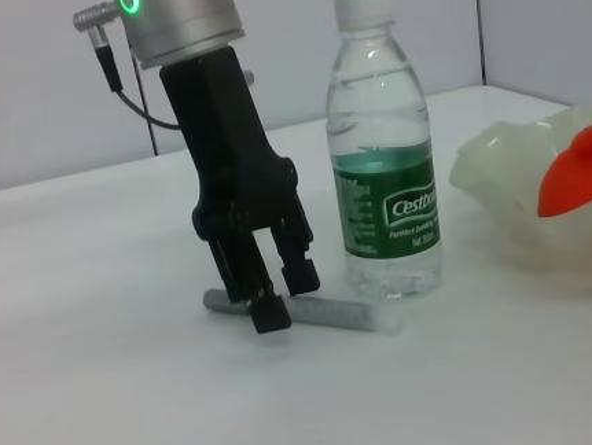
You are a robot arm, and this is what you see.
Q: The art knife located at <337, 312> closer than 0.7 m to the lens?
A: Yes.
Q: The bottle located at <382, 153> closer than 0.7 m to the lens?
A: Yes.
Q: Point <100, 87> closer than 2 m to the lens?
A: Yes.
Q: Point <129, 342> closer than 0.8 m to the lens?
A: Yes.
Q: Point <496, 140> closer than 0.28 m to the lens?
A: No.
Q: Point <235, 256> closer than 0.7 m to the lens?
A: Yes.
